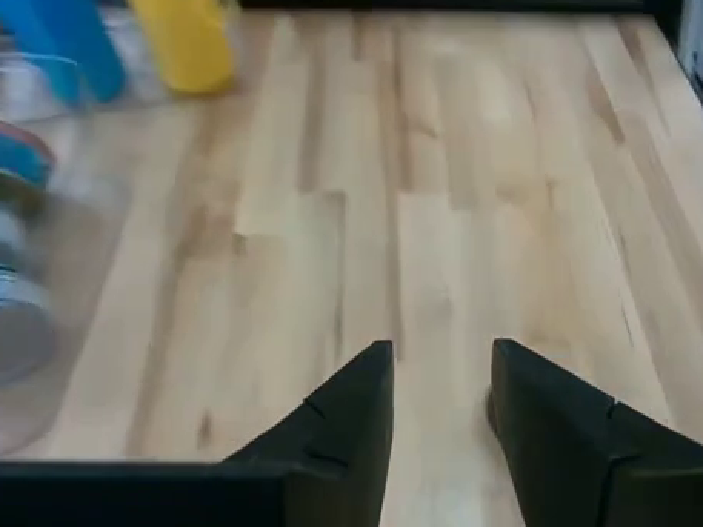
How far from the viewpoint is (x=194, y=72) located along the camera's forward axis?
0.484 m

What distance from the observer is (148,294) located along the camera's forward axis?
38.2cm

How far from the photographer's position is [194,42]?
461 mm

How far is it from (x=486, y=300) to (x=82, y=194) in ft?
1.129

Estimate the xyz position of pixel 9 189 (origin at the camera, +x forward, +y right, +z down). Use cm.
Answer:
(36.3, -23.2, -5.0)

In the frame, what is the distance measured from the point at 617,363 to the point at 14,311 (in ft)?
1.256

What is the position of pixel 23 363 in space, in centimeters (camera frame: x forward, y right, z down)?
(34.8, -21.5, 6.6)

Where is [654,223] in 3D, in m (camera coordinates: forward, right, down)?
(0.397, 0.256, -0.034)

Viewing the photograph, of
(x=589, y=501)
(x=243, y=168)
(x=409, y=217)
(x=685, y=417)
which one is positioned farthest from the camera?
(x=243, y=168)

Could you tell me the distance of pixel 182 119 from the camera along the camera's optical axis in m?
0.489

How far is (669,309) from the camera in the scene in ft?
1.154

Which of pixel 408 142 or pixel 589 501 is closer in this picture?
pixel 589 501

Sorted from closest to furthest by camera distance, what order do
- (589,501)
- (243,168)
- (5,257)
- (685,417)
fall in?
(589,501) → (685,417) → (5,257) → (243,168)

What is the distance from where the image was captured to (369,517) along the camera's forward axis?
0.241ft

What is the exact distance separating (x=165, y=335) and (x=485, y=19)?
48.9 centimetres

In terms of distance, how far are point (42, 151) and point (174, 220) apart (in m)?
0.102

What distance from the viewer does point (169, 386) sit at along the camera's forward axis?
0.341 m

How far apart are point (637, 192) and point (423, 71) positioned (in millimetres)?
247

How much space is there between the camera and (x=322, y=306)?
1.210ft

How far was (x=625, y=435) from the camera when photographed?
2.41 inches

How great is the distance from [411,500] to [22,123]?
0.476 meters

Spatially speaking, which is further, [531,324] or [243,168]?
[243,168]

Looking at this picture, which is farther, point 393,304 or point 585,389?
point 393,304
